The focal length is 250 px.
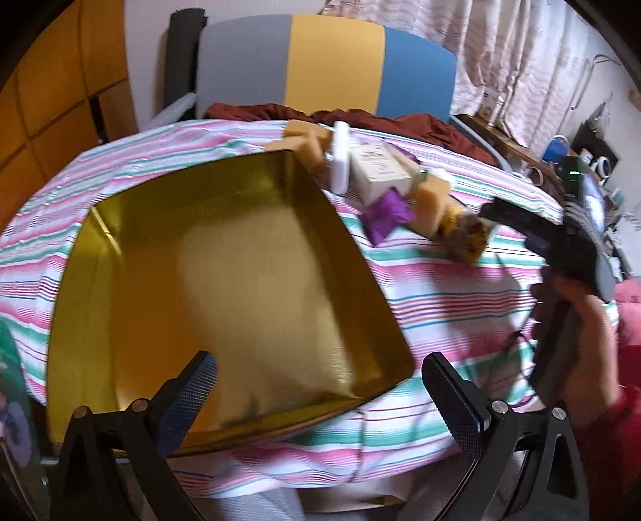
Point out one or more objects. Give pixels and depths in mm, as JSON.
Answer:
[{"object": "white box", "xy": [381, 172], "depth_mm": 264}, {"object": "empty gold metal tray", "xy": [224, 281], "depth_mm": 217}]

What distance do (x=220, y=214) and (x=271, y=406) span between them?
214mm

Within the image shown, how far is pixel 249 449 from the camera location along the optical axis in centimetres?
14.9

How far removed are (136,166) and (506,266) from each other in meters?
0.641

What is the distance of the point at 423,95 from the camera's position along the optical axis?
776 millimetres

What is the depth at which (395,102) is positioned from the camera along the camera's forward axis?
0.803 meters

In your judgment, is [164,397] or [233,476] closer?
[164,397]

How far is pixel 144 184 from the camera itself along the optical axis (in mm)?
223

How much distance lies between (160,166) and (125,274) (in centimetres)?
23.9

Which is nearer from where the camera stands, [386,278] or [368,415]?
[368,415]

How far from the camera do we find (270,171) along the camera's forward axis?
0.281m

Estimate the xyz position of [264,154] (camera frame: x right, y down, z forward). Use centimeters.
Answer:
(-6.4, -15.0, 25.9)

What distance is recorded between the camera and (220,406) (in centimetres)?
15.7

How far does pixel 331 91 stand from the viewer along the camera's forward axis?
0.764 m

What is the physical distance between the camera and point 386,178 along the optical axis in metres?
0.258

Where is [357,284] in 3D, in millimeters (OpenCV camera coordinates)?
(31, 3, 193)

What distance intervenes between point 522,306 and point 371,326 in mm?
233
